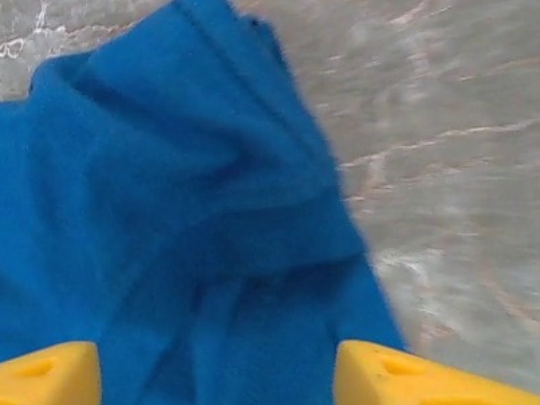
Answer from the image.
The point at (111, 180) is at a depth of 12.9 cm.
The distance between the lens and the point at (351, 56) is 16.2 cm.
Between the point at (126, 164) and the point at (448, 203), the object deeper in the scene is the point at (448, 203).
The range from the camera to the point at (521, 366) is 16.4 cm.
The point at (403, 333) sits 16.2 cm from the camera.
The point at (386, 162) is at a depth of 16.2 cm.
